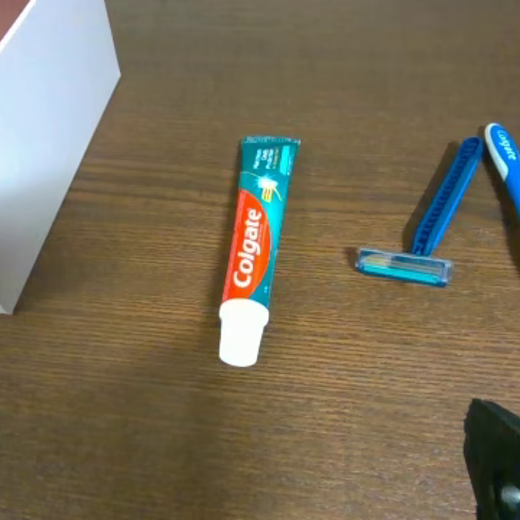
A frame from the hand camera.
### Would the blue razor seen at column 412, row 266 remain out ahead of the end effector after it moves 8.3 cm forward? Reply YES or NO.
YES

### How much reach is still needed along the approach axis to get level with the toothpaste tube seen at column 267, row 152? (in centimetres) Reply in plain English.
The approach-axis offset between the TCP and the toothpaste tube is 18.8 cm.

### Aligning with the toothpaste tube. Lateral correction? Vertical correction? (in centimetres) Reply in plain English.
The in-plane displacement between the gripper axis and the toothpaste tube amounts to 2.7 cm to the right and 1.7 cm up.

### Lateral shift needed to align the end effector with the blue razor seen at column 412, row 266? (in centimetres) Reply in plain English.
Lining my fingers up with the blue razor seen at column 412, row 266 takes a sideways move of 9.1 cm to the right.

